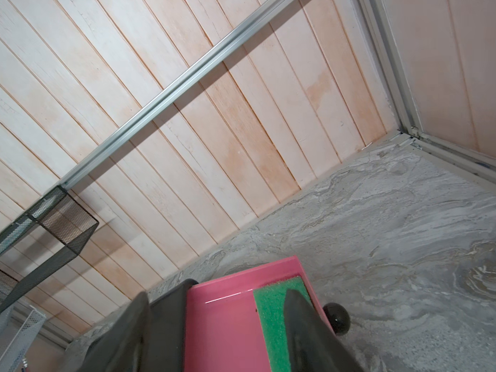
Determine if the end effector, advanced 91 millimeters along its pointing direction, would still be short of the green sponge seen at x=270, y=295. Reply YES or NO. YES
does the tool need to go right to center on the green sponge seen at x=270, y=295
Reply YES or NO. YES
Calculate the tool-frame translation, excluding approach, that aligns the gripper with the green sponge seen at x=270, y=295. 66 millimeters right, then 198 millimeters down
